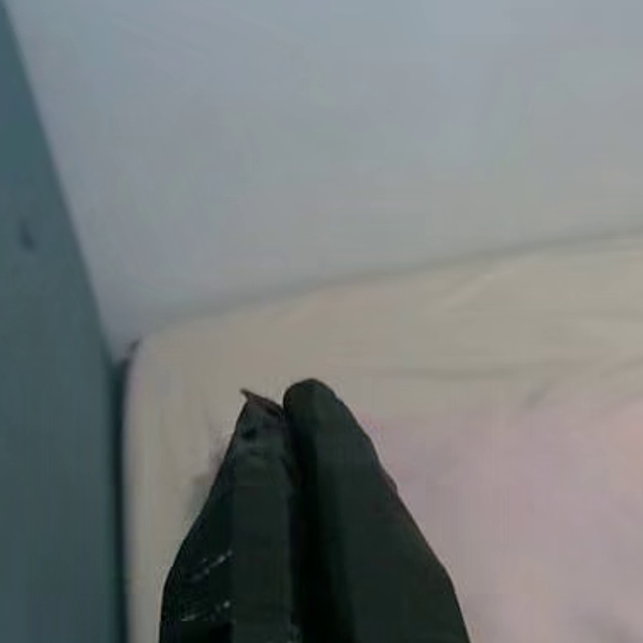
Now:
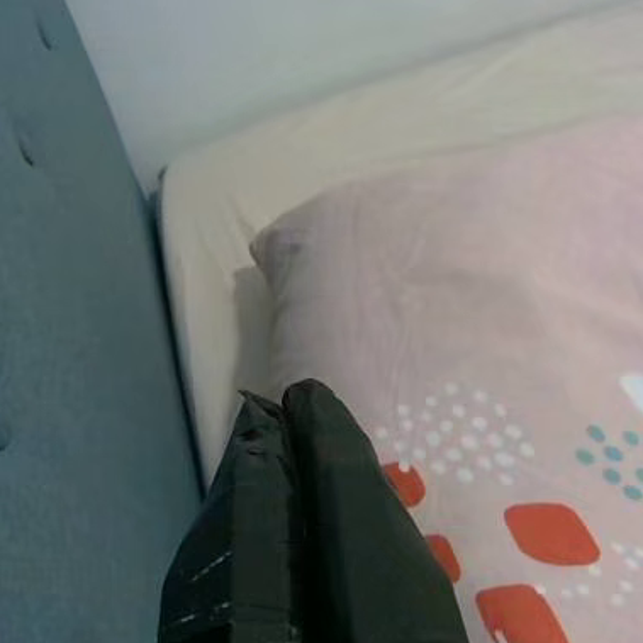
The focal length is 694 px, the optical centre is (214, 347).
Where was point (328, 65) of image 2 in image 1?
[311, 261]
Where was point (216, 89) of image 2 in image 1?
[198, 271]
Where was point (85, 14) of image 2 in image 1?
[76, 189]
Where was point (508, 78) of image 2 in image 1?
[484, 299]
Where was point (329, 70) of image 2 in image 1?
[312, 265]
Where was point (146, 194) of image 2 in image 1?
[115, 362]
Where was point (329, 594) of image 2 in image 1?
on the gripper
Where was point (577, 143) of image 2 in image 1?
[554, 430]
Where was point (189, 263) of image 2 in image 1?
[147, 456]
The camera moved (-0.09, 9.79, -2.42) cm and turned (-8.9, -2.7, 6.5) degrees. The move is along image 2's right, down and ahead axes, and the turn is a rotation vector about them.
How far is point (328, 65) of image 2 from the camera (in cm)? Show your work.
In image 1: (311, 261)
Lens distortion: small
Corrected for the turn = (311, 261) rotated by (8.9, 2.7, -6.5) degrees = (331, 135)
Disparity in y = 135 - 65 = 70 px
Pixels from centre = 135 - 347 = -212 px
Depth = (focal length * move down - pixels from centre * move ahead) / disparity = (694 * 9.79 - (-212) * (-2.42)) / 70 = (6794.26 - 513.04) / 70 = 6281.22 / 70 = 89.7 cm
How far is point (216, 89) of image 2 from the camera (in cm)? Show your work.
In image 1: (198, 271)
Lens distortion: small
Corrected for the turn = (198, 271) rotated by (8.9, 2.7, -6.5) degrees = (216, 160)
Disparity in y = 160 - 89 = 71 px
Pixels from centre = 160 - 347 = -187 px
Depth = (focal length * move down - pixels from centre * move ahead) / disparity = (694 * 9.79 - (-187) * (-2.42)) / 71 = (6794.26 - 452.54) / 71 = 6341.72 / 71 = 89.3 cm
